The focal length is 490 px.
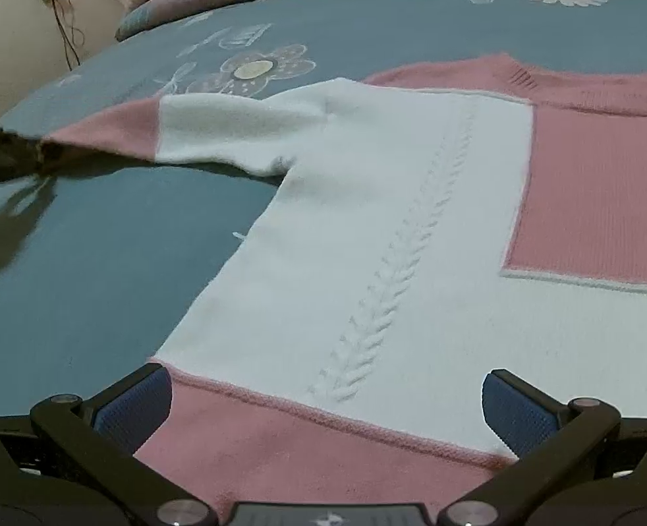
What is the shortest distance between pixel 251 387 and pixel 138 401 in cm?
11.1

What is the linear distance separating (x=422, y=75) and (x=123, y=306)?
1.039ft

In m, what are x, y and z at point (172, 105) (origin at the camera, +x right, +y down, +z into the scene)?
(-0.143, -0.149, 0.434)

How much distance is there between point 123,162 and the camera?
460 mm

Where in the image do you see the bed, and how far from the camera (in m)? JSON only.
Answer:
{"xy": [95, 227], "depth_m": 0.374}

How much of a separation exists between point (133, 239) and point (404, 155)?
20.4 centimetres

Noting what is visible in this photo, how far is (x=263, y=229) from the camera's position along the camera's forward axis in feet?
0.99

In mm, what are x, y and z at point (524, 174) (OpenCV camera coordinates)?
(126, -55, 286)

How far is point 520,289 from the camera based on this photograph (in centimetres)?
22.1

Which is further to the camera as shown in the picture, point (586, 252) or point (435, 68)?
point (435, 68)

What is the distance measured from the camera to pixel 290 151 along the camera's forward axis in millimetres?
353

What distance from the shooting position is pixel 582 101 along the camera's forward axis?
0.34m

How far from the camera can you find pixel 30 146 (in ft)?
1.40

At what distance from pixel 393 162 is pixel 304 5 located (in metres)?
0.65

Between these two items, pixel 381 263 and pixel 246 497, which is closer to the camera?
pixel 246 497

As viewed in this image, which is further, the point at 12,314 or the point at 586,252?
the point at 12,314

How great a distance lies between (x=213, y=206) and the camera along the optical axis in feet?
1.13

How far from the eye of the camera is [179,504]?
0.06 meters

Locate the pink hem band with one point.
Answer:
[293,454]
